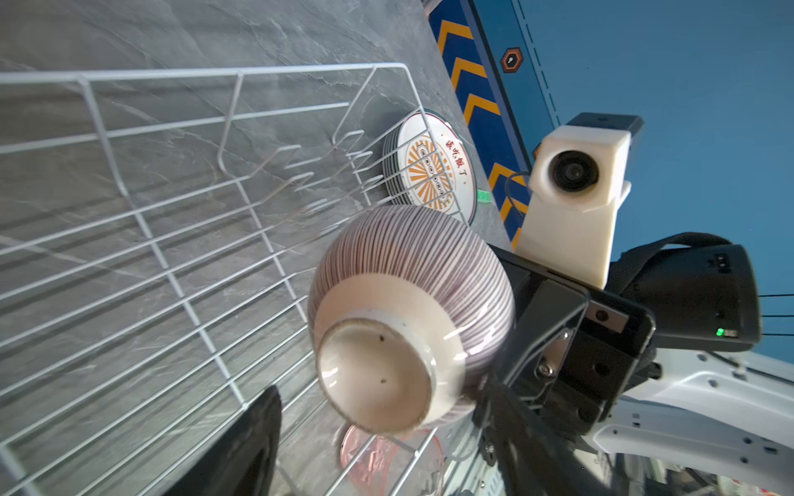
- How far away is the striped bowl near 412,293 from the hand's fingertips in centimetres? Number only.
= 3.6
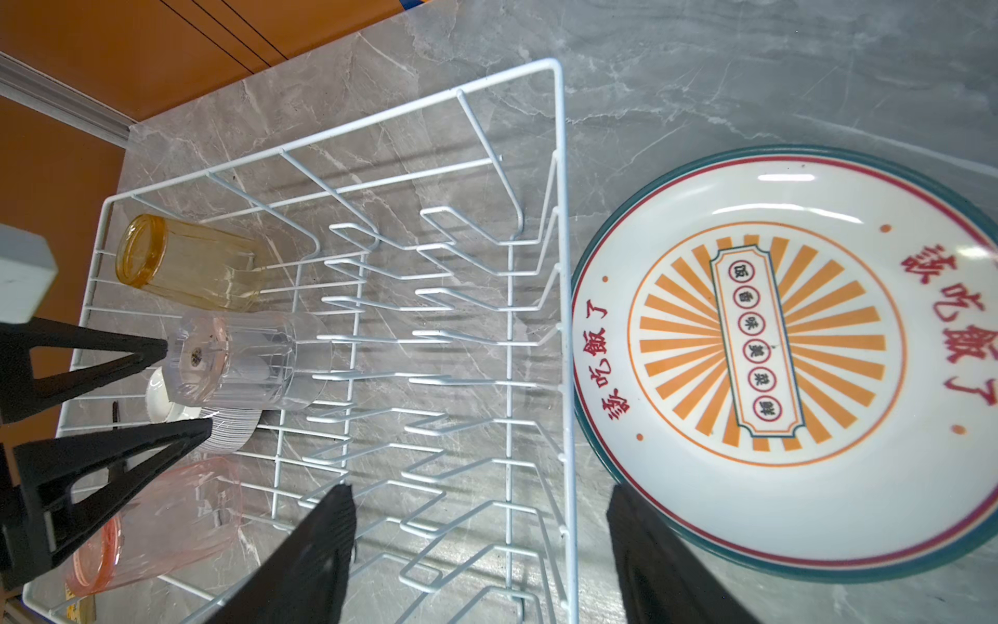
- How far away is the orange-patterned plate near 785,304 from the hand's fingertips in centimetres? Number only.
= 19.6
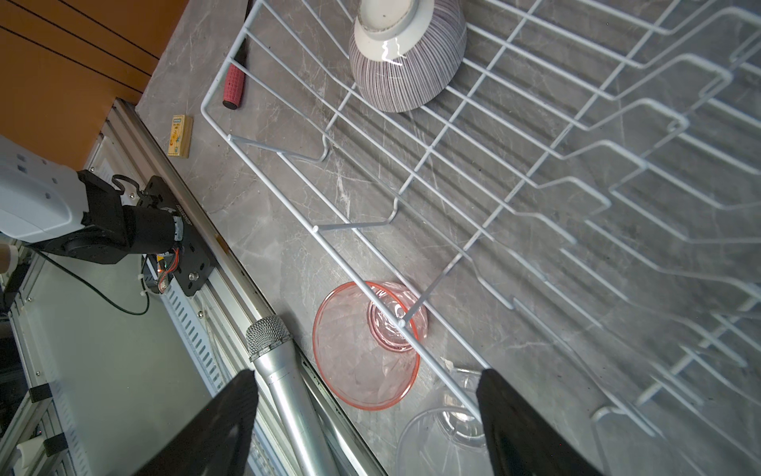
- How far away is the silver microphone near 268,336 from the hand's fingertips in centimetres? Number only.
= 23.3
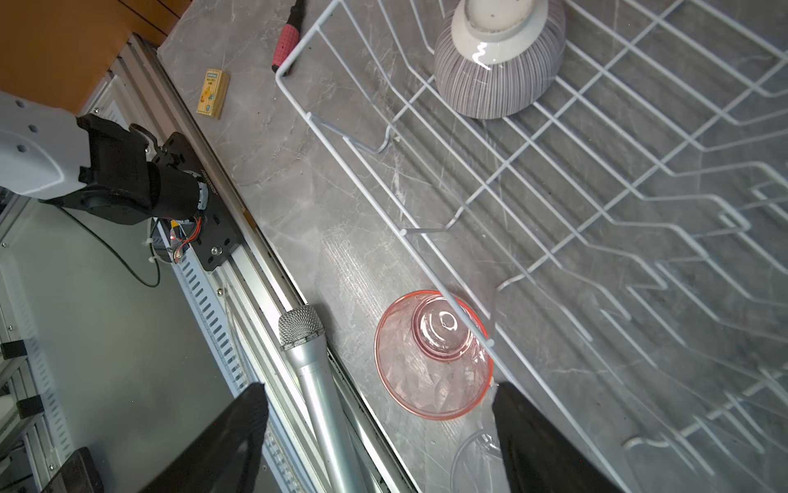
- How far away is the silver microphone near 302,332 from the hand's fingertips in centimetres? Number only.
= 21.4
